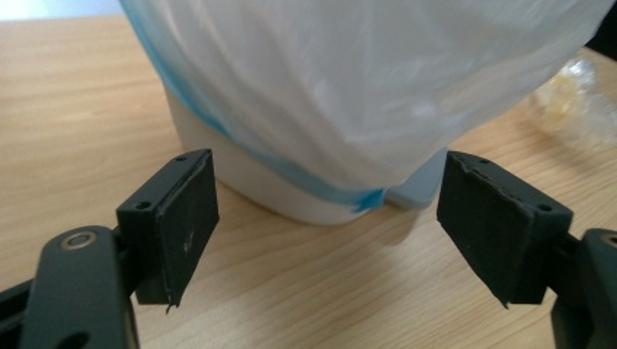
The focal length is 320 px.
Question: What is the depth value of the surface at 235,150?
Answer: Roughly 7.5 inches from the viewpoint.

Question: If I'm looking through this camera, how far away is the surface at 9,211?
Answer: Estimated at 7.9 inches.

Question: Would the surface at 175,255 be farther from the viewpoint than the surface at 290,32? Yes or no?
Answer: No

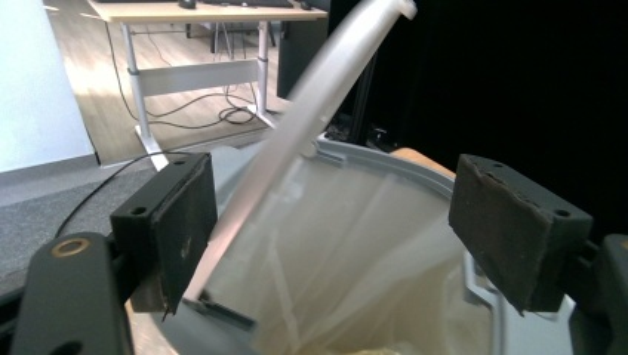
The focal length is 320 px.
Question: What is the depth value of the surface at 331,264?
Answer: Roughly 10.8 inches from the viewpoint.

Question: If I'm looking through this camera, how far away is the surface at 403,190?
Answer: Estimated at 9.8 inches.

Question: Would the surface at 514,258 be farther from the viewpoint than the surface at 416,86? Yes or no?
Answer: No

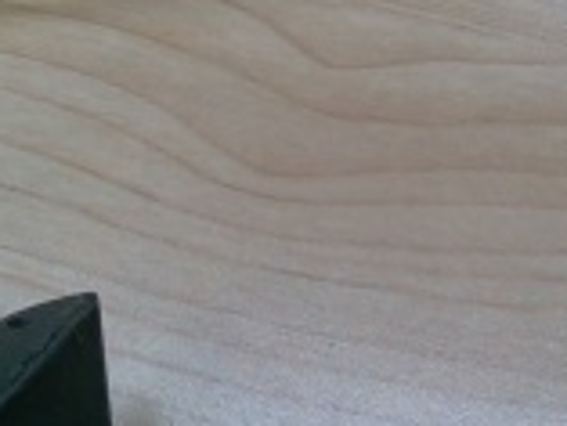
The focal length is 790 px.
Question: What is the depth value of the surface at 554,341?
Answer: Roughly 4.2 inches from the viewpoint.

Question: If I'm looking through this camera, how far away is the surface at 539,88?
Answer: Estimated at 5.3 inches.

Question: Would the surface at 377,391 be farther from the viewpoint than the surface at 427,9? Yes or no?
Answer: No

